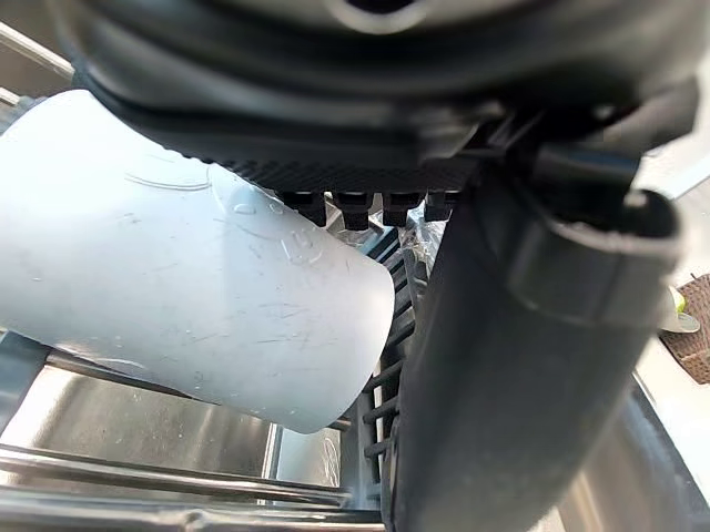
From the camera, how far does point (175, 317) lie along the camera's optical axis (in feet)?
0.27

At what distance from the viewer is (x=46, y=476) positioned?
0.294ft

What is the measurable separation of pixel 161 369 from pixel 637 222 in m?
0.11

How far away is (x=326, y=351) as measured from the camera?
9.8cm

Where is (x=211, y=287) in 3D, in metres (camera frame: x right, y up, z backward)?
(-0.041, -0.001, -0.085)

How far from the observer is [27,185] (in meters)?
0.07

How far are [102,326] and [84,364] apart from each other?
2.6 centimetres

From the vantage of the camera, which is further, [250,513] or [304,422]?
[304,422]

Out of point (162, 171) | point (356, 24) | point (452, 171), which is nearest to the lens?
point (356, 24)

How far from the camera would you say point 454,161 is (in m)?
0.06

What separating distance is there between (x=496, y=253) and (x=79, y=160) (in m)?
0.10

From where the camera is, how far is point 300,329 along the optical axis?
9.4 centimetres

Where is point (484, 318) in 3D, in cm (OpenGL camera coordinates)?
(1.7, -0.6, -5.1)

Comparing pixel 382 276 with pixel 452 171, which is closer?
pixel 452 171

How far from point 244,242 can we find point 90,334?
4.3 cm

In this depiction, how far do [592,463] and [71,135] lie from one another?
45.3 cm

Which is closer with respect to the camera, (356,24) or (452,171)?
(356,24)

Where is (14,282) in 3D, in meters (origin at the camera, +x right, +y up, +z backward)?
(-0.079, 0.000, -0.072)

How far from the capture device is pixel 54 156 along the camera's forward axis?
7.6 cm

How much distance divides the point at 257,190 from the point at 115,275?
4.0 cm

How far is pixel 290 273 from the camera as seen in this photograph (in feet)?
0.30

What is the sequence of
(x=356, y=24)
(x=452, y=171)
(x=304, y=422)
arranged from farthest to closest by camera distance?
(x=304, y=422) → (x=452, y=171) → (x=356, y=24)

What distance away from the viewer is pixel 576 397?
0.05 m
